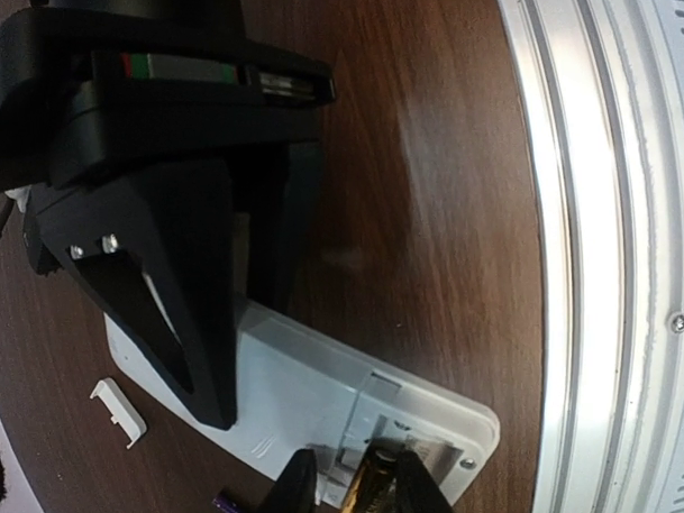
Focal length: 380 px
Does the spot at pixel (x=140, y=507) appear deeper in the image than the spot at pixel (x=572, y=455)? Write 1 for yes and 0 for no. 1
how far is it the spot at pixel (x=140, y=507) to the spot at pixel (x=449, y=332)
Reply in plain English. The spot at pixel (x=140, y=507) and the spot at pixel (x=449, y=332) are 35.0cm apart.
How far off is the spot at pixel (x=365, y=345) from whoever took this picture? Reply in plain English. From the viewpoint of this photo, the spot at pixel (x=365, y=345) is 19.1cm away.
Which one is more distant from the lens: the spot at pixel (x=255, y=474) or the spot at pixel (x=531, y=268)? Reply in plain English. Measured from the camera, the farther of the spot at pixel (x=255, y=474) and the spot at pixel (x=531, y=268) is the spot at pixel (x=255, y=474).
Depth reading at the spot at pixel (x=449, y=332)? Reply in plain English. The range from the camera to the spot at pixel (x=449, y=332) is 17.7cm.
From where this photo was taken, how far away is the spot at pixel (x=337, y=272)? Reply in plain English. The camera sees the spot at pixel (x=337, y=272) at a depth of 19.1cm.
